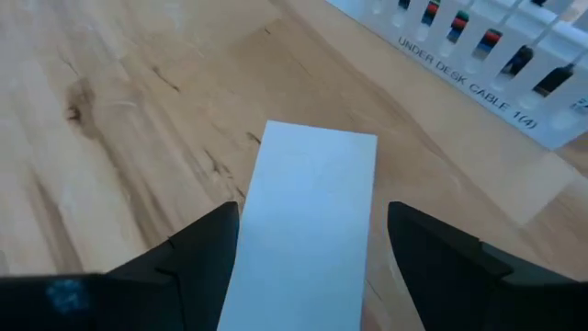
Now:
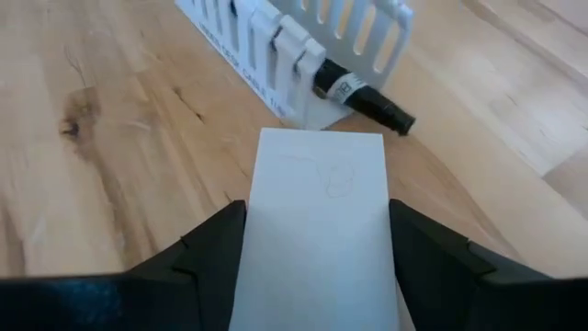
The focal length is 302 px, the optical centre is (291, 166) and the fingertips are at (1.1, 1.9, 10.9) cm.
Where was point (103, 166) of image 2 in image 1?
[105, 140]
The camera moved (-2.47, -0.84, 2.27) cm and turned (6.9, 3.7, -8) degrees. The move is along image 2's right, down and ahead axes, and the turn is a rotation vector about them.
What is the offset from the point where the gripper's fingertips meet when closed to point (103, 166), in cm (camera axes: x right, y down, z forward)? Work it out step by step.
Match in image 1: (105, 140)
Lens distortion: small, but the point shifts too little to triangulate reliably
Depth ~ 12.0 cm
Right of the camera = (x - centre x) * depth / focal length = (103 - 291) * 12.0 / 302 = -7.5 cm
Down from the camera = (y - centre y) * depth / focal length = (166 - 166) * 12.0 / 302 = 0.0 cm
Offset = (right, down, depth) - fingertips = (-7.5, 0.0, 12.0) - (1.1, 1.9, 10.9) = (-8.6, -1.9, 1.1) cm
Between the fingers? no
